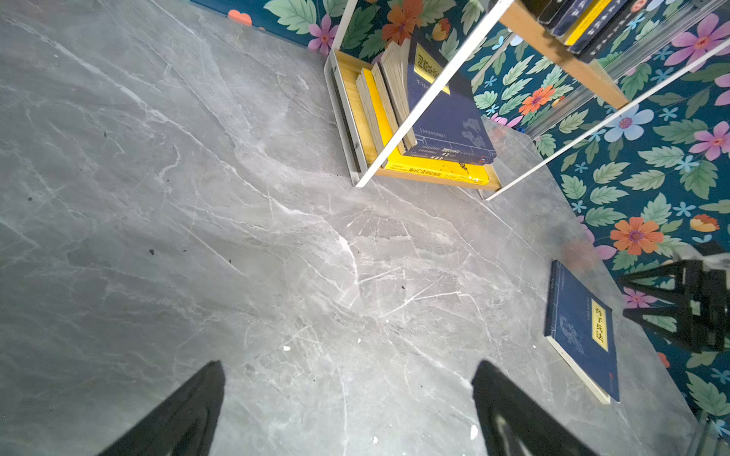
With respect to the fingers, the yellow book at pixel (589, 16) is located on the right.
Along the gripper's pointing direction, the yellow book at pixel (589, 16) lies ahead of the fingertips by 0.164 metres.
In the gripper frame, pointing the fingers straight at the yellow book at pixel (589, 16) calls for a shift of 0.174 metres to the right and 0.134 metres up.
